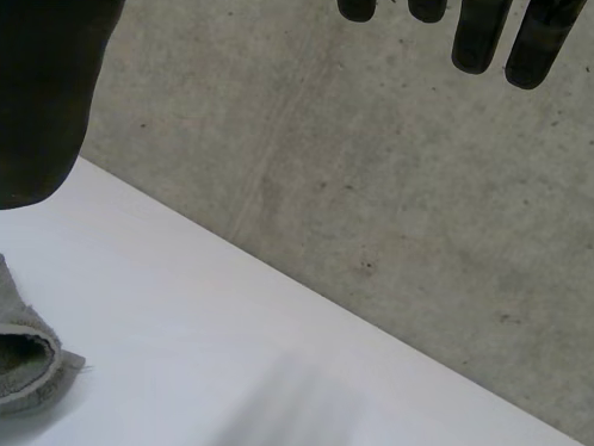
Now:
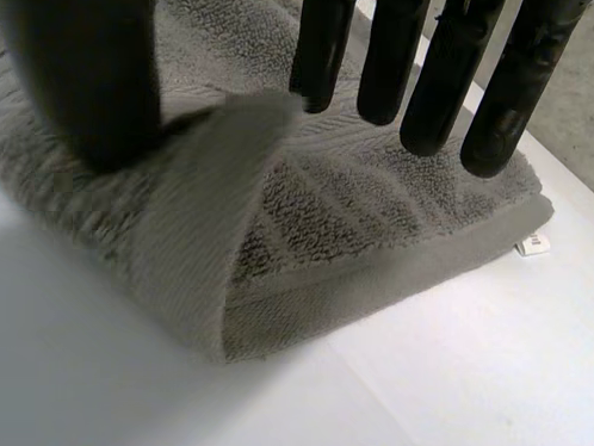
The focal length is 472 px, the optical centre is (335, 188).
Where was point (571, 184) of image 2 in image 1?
[351, 332]
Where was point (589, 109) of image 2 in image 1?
[351, 262]
